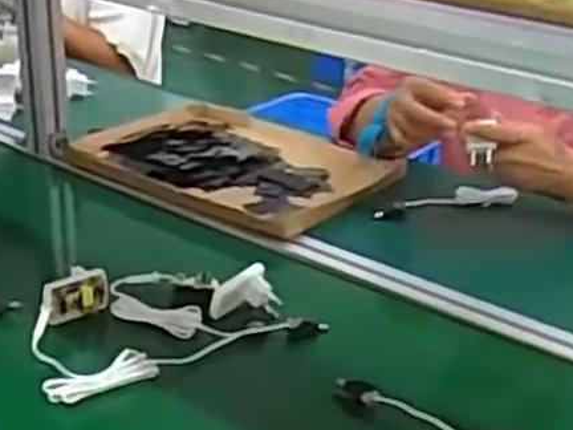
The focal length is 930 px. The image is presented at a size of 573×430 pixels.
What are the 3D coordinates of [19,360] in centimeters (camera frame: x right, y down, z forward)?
(-23.9, 13.0, 83.3)

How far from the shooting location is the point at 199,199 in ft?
3.664

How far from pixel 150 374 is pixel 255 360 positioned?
0.109m

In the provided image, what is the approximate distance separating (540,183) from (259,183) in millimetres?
341

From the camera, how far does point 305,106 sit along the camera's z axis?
7.187 ft

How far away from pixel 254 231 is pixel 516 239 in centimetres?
32.1

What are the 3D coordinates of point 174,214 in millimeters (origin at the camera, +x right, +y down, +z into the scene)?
(-135, -1, 1120)

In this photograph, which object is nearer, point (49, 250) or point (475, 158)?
point (475, 158)

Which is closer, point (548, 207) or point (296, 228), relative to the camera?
point (296, 228)

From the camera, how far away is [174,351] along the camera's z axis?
83.5 centimetres

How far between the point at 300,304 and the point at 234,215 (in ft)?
0.442

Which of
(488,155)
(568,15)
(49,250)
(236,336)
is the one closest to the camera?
(568,15)

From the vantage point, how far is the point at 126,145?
4.154ft

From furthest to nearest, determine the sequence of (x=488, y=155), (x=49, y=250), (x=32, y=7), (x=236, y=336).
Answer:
(x=49, y=250) → (x=32, y=7) → (x=488, y=155) → (x=236, y=336)

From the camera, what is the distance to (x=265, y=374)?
0.847m

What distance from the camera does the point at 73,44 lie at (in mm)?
1796

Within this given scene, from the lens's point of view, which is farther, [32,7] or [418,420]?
[32,7]

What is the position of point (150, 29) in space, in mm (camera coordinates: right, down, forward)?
(-270, -367, 1858)

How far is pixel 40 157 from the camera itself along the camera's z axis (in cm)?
124.4

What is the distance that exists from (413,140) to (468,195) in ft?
0.424

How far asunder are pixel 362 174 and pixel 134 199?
0.297 m

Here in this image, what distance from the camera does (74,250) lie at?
4.154 ft

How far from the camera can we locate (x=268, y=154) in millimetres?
1238
